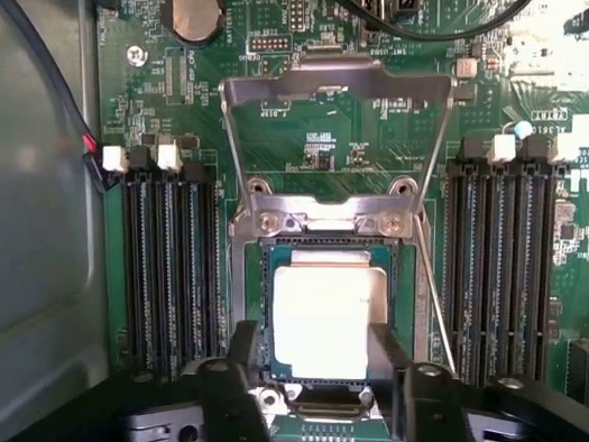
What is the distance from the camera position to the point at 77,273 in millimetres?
165

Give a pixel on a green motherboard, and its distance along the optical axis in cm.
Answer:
(291, 135), 17.1 cm

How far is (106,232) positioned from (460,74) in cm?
15.0

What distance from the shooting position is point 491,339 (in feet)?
0.563

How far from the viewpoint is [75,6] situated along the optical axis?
0.161m

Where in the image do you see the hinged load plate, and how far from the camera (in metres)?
(338, 79), 0.112 metres

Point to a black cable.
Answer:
(430,38)

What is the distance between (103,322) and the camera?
7.22 inches

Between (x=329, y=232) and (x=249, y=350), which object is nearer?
(x=249, y=350)

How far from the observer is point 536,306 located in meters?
0.170

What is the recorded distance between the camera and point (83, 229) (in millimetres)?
169

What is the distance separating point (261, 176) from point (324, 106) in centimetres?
3.6

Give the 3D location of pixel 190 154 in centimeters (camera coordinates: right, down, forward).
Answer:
(-4.1, -2.7, 17.4)

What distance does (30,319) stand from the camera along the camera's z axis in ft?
0.452

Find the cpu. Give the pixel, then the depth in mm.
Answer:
[327,315], 168 mm

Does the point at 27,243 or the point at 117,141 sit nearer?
the point at 27,243

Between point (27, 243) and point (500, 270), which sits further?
point (500, 270)

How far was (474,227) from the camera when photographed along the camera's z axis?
6.58 inches

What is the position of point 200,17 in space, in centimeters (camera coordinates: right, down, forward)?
(-3.6, -7.7, 16.3)

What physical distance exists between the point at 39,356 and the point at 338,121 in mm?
133

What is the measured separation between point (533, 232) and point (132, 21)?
0.569ft

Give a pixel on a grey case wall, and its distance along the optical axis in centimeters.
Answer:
(0,219), 12.3 centimeters
